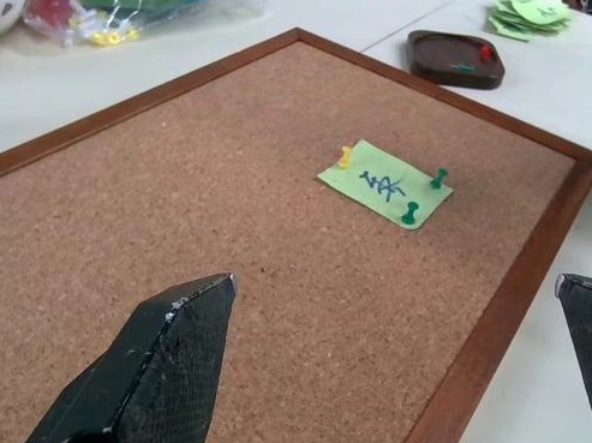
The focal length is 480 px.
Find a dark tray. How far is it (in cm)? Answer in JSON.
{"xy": [455, 59], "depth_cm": 44.2}
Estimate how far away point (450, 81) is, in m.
0.42
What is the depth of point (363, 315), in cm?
23.1
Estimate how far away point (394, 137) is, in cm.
33.9
